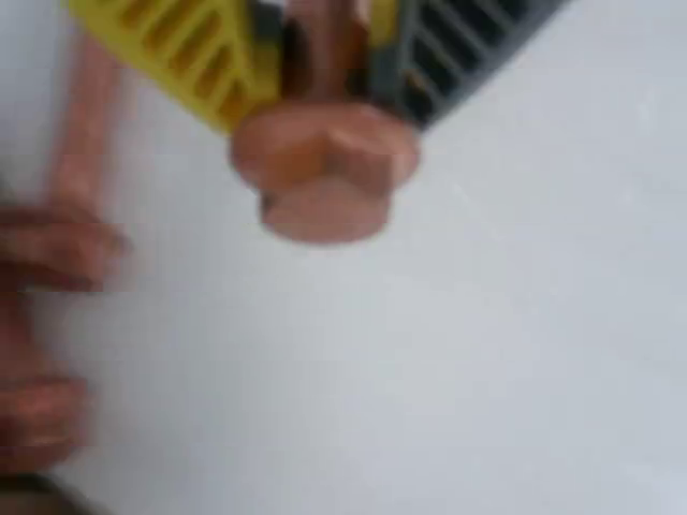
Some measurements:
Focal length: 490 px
How long would a straight line from the point at (71, 29) to the point at (91, 394) be? I need it in centimetres. Round it. Answer: 13
What depth would a depth sensor at the camera report for the point at (66, 358)? I need it in centimetres. Round it. Answer: 18
Need depth of the point at (44, 160) from the camera. I need it in centimetres. Round it. Answer: 16
Tell me the distance from the camera to the point at (90, 206). I need it in centimetres. Round it. Answer: 17
